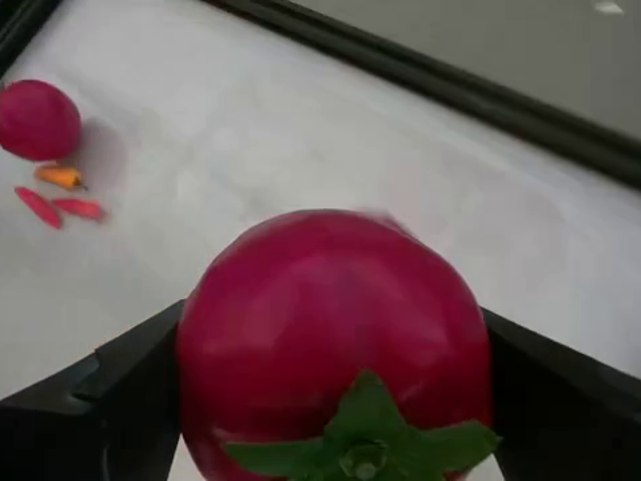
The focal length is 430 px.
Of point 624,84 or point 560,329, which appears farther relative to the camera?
point 624,84

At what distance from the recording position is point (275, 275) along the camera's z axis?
0.078 metres

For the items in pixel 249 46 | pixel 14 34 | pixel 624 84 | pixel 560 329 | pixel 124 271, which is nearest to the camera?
pixel 560 329

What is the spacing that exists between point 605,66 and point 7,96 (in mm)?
428

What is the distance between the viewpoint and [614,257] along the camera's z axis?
0.848 feet

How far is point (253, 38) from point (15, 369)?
333 mm

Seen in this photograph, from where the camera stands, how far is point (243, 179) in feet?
1.075

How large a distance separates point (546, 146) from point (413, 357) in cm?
25.8

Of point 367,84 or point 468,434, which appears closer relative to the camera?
point 468,434

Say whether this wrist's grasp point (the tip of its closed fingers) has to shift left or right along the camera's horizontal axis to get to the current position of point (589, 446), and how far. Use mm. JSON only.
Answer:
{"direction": "right", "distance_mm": 37}

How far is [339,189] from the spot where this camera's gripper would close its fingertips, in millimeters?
206

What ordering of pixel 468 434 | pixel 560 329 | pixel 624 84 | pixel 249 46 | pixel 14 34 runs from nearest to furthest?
1. pixel 468 434
2. pixel 560 329
3. pixel 624 84
4. pixel 249 46
5. pixel 14 34

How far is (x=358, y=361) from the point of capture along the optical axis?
0.073m

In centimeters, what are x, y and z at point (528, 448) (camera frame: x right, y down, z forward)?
(3.8, 3.8, 8.1)

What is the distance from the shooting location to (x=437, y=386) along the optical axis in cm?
7.5

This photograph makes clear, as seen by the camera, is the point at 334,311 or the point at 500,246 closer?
the point at 334,311

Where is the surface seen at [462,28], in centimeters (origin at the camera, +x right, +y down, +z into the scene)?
(10.3, -15.4, 32.2)

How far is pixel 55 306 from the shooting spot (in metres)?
0.332

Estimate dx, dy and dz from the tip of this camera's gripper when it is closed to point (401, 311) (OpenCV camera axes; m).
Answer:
(0.010, -0.007, -0.033)

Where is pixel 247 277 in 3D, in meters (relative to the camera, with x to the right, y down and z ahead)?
(-0.014, 0.007, 0.080)

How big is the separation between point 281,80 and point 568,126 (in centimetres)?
20.6

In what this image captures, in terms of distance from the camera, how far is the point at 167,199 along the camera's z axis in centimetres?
33.7

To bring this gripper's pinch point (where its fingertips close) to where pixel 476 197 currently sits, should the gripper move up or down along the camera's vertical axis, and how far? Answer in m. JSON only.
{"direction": "up", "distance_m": 0.047}

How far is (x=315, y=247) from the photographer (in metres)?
0.082

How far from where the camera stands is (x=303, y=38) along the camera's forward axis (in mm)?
348

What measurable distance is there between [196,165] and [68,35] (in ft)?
0.748

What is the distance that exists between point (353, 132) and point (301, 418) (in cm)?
27.1
